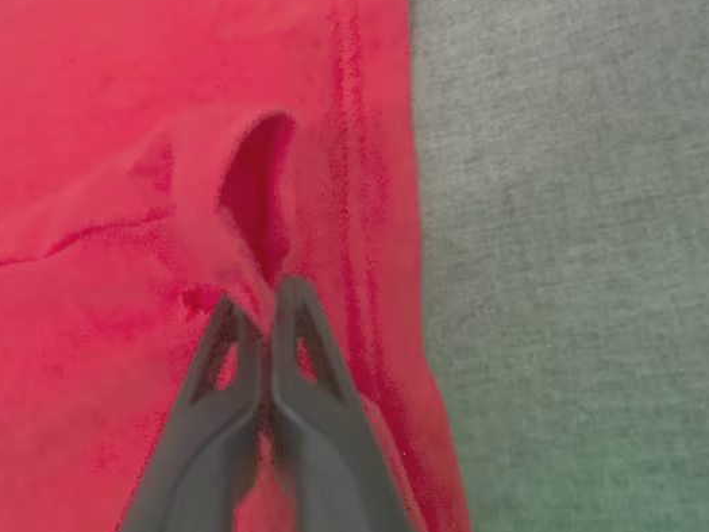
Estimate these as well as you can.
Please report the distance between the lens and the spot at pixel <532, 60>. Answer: 16.0 centimeters from the camera.
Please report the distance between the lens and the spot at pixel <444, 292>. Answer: 15.1 centimeters from the camera.
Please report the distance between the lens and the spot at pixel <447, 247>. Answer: 15.4 centimeters from the camera.
